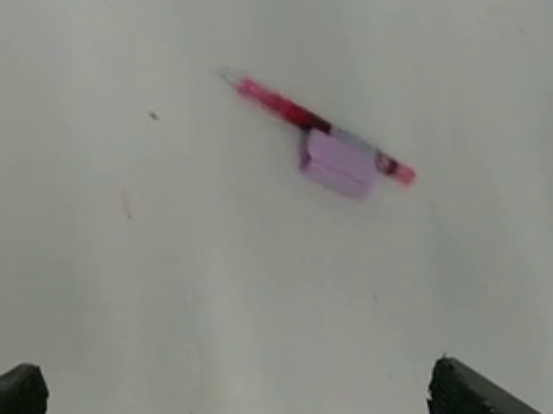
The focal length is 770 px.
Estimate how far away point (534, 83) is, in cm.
50.0
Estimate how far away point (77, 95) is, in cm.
33.4
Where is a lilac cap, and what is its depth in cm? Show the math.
Pixel: (340, 165)
Endpoints: (328, 188), (345, 139)
Span in pixels = sqrt((345 - 328)**2 + (188 - 139)**2) = 52 px
Physical span ~ 2.6 cm
Distance = focal length * physical span / span in pixels = 770 * 2.6 / 52 = 38.5 cm
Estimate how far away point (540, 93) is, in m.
0.50
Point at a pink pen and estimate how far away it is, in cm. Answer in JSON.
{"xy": [275, 103], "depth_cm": 38.2}
